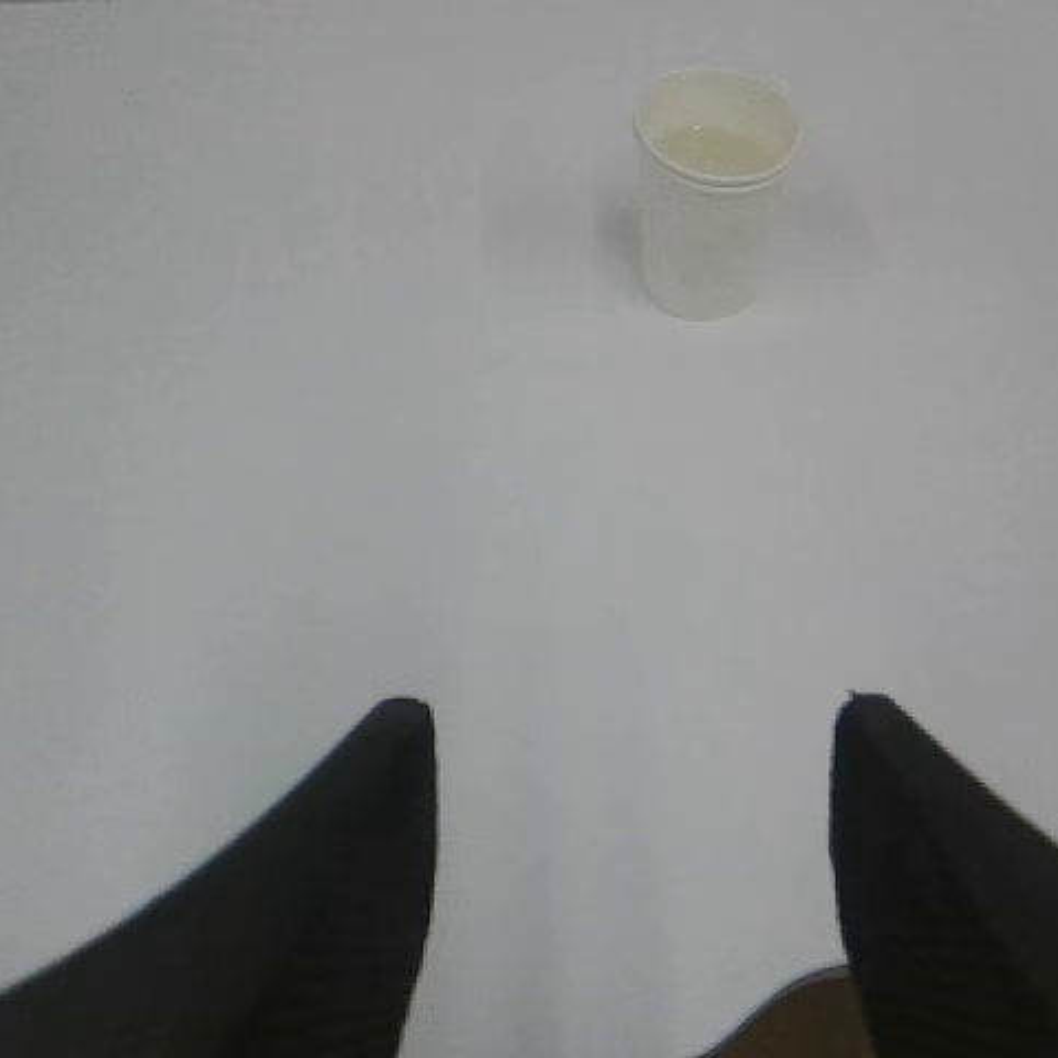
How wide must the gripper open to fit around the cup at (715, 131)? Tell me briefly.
It's about 6 centimetres across.
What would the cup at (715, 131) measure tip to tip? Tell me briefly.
That's around 11 centimetres.
